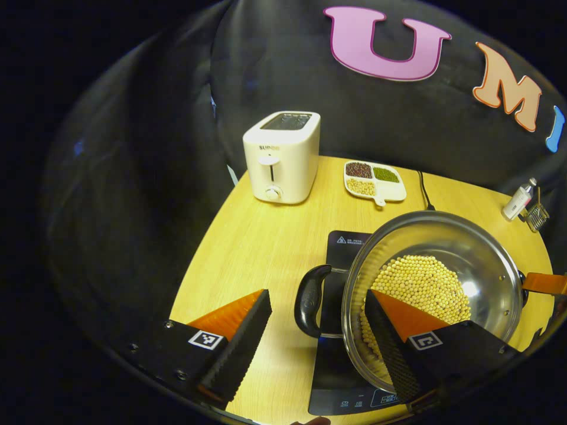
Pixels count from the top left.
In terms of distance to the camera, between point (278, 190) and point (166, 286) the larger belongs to point (166, 286).
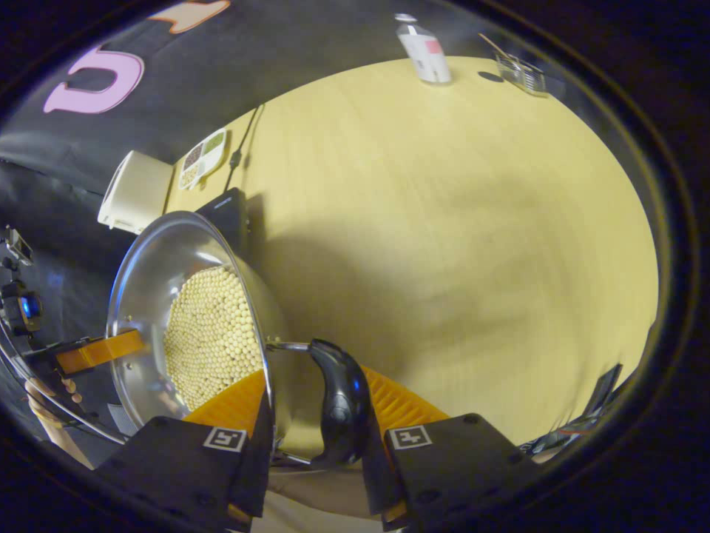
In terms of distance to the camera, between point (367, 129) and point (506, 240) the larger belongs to point (367, 129).
